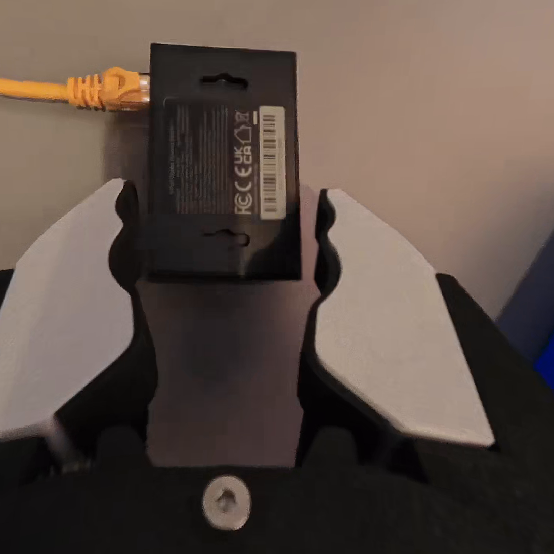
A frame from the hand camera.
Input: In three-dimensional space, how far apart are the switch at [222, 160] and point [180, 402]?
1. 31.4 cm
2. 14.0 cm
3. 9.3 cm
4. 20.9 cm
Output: 3. 9.3 cm
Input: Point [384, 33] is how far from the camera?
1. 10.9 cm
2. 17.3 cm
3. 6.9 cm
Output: 2. 17.3 cm
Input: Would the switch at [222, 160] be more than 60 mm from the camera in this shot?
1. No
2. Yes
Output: 2. Yes
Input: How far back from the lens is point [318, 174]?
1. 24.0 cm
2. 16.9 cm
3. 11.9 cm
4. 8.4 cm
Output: 2. 16.9 cm
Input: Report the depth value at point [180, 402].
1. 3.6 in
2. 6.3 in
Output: 2. 6.3 in
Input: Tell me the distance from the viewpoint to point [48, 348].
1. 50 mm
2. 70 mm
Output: 2. 70 mm
